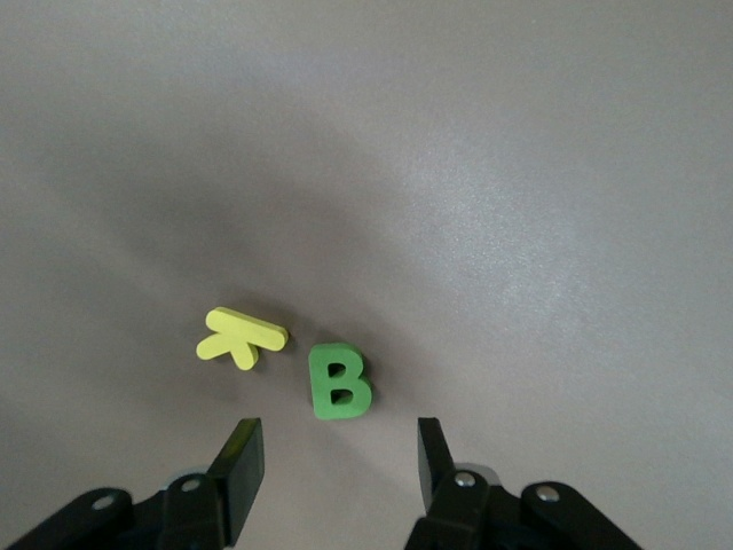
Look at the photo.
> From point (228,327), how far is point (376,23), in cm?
My estimate is 13.2 centimeters.
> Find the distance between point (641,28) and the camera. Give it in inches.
Point (641,28) sits about 6.6 inches away.
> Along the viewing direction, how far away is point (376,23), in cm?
Roughly 16.9 centimeters.
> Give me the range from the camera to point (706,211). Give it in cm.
Around 17.8 centimeters.
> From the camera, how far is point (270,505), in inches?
About 7.9 inches.
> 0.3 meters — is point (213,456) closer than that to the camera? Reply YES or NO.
YES
